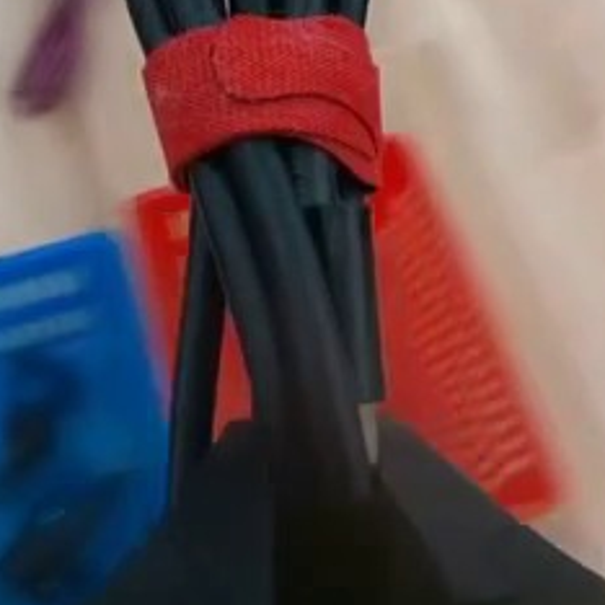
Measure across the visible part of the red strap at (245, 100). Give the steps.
Real size ≈ 2.6 cm
Endpoints: (151, 102), (379, 99)
Size in pixels = √((379 − 151)² + (102 − 99)²) = 228 px
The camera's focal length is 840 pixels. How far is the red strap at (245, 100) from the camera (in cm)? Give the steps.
Depth = focal length × real size / size in pixels = 840 × 2.6 / 228 = 9.6 cm
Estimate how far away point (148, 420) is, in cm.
31.5
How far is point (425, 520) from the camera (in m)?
0.075
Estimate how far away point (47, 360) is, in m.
0.342
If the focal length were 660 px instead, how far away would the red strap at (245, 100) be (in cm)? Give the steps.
Depth = focal length × real size / size in pixels = 660 × 2.6 / 228 = 7.5 cm
